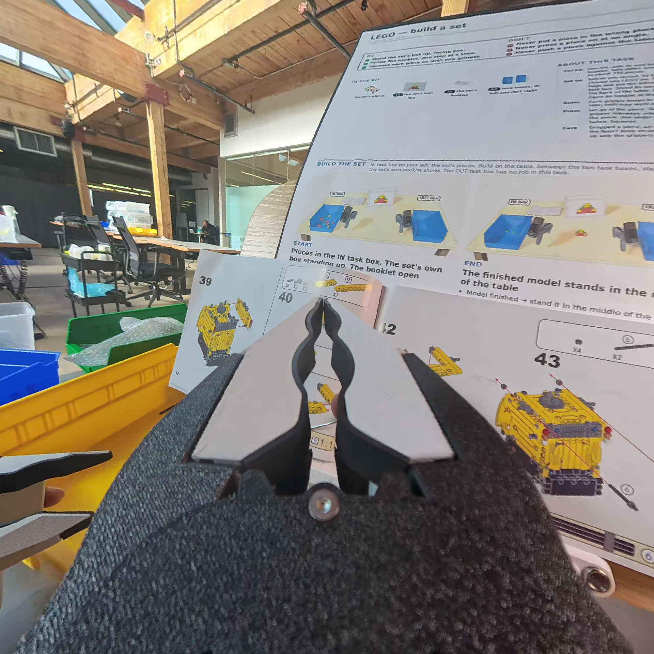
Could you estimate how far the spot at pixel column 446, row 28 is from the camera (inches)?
10.9 in
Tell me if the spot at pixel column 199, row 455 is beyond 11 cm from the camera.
no
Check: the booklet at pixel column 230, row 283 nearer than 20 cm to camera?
no
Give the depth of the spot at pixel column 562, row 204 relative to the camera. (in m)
0.181 m
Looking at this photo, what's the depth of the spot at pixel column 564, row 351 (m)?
0.162 m
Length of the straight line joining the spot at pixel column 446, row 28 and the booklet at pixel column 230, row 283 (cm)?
33.5 cm
